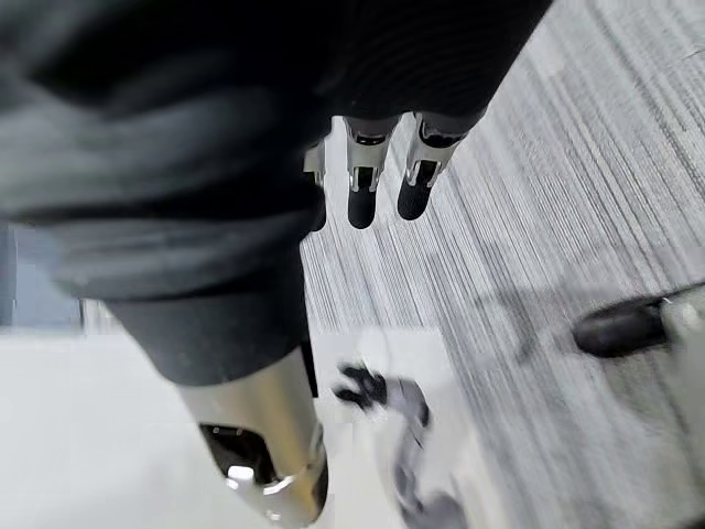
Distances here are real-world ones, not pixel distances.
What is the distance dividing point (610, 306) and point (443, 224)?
0.294m

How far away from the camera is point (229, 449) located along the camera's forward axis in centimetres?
7.2

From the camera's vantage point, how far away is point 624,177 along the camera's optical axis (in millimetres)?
490

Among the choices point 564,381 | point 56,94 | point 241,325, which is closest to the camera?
point 56,94

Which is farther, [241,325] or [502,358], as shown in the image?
[502,358]

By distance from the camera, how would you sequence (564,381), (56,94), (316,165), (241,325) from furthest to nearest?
(564,381) → (316,165) → (241,325) → (56,94)

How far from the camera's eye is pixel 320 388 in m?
0.294

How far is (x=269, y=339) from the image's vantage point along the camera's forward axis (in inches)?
2.56

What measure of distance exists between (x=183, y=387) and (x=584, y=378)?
61.0 cm

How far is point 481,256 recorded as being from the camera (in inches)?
23.83

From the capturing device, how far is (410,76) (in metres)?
0.066

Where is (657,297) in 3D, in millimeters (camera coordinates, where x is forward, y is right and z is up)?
(460, 438, -28)

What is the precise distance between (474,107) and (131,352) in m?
0.228

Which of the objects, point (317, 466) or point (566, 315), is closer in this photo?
point (317, 466)

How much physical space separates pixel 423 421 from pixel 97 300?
446mm

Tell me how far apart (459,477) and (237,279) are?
53.2 cm

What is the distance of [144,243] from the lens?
2.00 inches

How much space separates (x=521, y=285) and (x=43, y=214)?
2.044 ft

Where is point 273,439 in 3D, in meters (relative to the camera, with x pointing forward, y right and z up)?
(0.073, -0.015, -0.036)

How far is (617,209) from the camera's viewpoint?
0.494 meters

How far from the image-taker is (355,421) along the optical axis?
1.012 feet

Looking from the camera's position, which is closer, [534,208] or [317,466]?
[317,466]

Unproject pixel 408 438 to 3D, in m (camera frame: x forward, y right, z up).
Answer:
(0.368, 0.072, -0.178)
